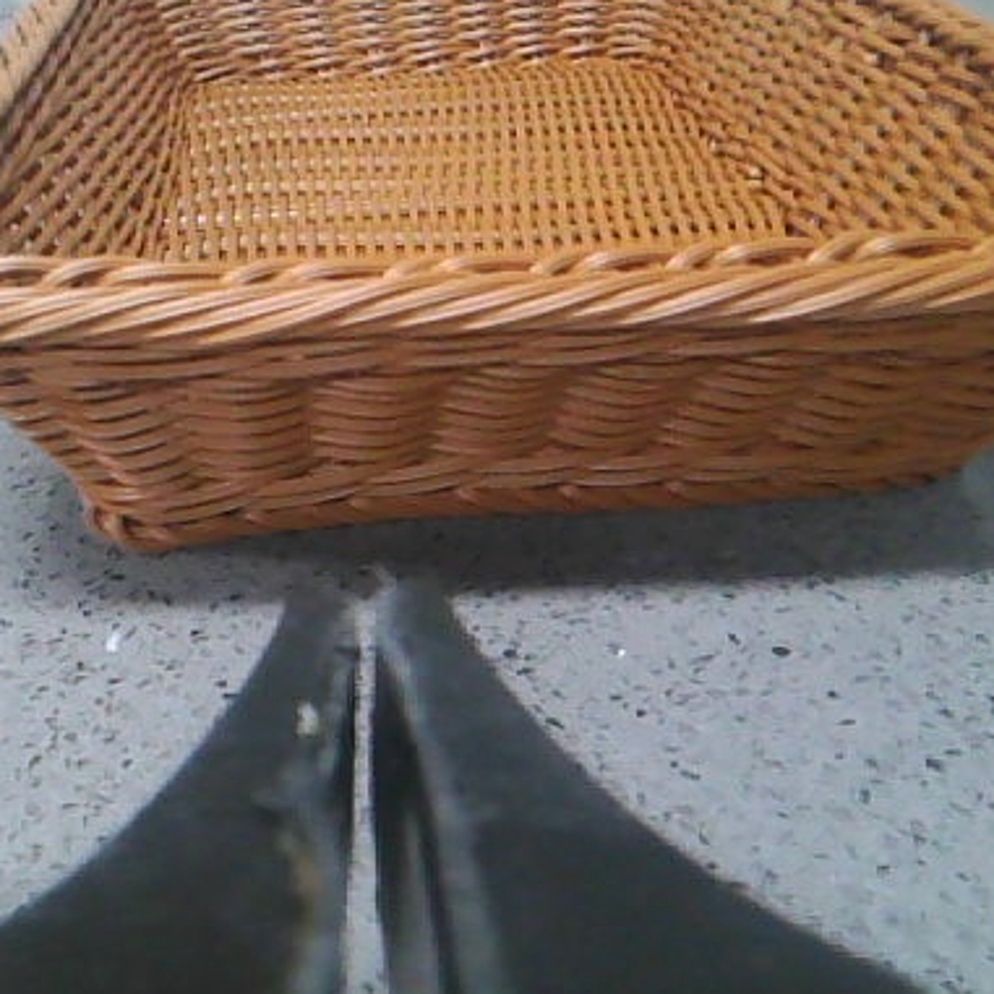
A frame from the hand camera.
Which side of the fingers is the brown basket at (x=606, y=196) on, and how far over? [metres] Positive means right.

0.075

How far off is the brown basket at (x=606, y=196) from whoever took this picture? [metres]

0.365

